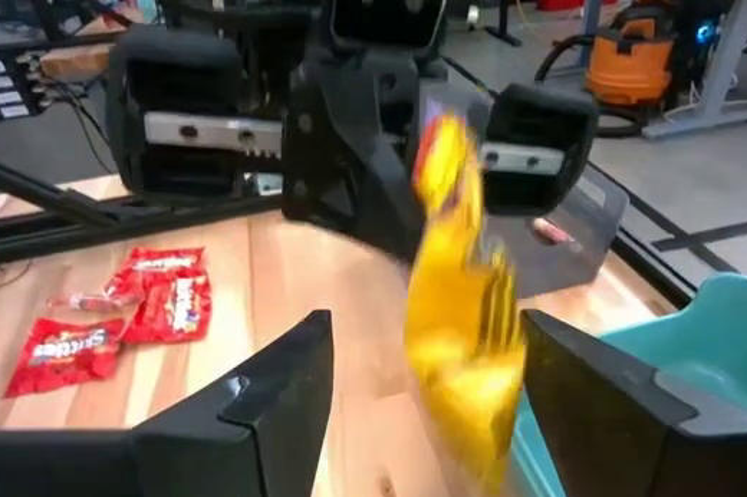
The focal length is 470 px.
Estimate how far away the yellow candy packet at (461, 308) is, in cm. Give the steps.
Physical size ≈ 2.1 cm
Opposite edges: (407, 317), (515, 300)
Size in the image = sqrt((515 - 407)^2 + (317 - 300)^2) = 109 px
Depth = focal length * physical size / size in the image = 470 * 2.1 / 109 = 9.1 cm
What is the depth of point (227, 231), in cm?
53.2
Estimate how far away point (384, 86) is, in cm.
18.1
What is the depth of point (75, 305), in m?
0.442
